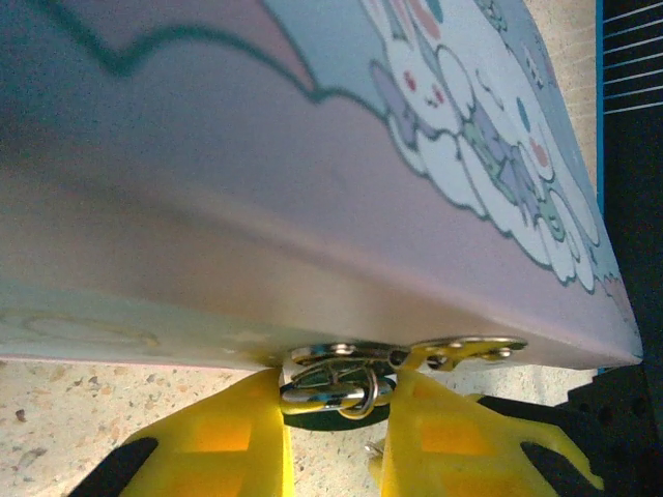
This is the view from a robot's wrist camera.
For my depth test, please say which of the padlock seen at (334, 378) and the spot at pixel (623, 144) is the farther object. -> The spot at pixel (623, 144).
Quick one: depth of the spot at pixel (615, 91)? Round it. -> 50 cm.
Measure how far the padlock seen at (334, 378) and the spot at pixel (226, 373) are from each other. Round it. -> 8 cm.
